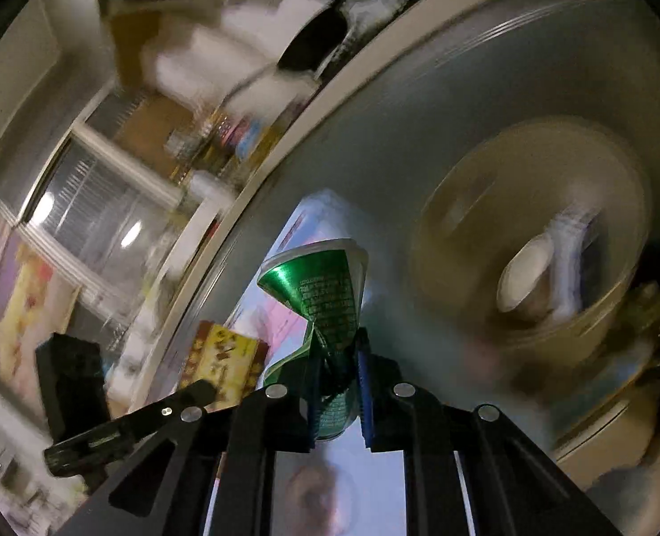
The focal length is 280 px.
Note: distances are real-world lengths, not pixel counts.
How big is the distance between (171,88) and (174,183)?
591 mm

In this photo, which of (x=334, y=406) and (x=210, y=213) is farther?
(x=210, y=213)

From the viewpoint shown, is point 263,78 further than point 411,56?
Yes

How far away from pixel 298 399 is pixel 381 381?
1.10 inches

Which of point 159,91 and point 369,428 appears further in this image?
point 159,91

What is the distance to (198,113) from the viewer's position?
1153mm

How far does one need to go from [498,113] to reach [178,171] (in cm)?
154.4

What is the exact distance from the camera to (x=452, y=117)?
1.097ft

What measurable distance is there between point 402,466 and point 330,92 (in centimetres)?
55.7

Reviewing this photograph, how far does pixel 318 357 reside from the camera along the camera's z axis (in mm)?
106

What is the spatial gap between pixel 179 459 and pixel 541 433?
0.141 meters

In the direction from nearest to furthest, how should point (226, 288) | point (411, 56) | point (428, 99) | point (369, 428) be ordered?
point (369, 428), point (411, 56), point (428, 99), point (226, 288)

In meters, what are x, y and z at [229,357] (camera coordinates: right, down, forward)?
(-0.079, 0.070, 0.197)

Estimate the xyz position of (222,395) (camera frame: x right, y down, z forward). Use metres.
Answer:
(-0.083, 0.097, 0.183)

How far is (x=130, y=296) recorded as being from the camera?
1296mm

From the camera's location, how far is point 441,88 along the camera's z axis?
0.326 meters

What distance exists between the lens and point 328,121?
0.553m

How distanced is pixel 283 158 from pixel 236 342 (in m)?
0.726

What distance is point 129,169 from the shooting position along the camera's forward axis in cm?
120.1

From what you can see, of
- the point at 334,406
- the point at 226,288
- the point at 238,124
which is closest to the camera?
the point at 334,406

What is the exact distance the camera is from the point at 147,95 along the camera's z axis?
3.923 feet

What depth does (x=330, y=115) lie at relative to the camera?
1.730ft

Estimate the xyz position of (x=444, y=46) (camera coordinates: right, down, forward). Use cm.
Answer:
(15.1, -30.0, 25.6)
